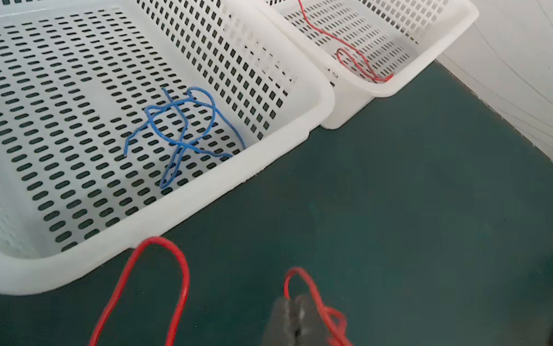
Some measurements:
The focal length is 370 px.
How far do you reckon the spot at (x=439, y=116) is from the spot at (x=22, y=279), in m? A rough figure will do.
0.50 metres

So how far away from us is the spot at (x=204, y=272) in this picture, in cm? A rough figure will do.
31 centimetres

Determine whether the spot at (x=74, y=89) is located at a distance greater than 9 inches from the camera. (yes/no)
yes

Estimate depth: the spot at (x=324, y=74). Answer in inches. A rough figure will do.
14 inches

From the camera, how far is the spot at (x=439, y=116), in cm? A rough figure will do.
51 centimetres

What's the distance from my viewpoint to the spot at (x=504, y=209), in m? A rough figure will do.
0.45 metres

